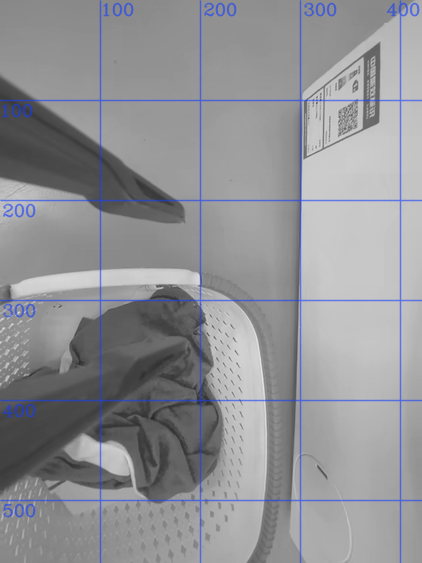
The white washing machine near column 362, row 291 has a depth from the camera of 259 millimetres.
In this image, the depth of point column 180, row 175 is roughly 337 millimetres.
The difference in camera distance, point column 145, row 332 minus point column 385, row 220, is 79 millimetres.
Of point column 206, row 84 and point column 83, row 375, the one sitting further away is point column 206, row 84.
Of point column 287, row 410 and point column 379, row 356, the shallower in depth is point column 379, row 356.
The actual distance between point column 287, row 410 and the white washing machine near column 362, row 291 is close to 218 millimetres.
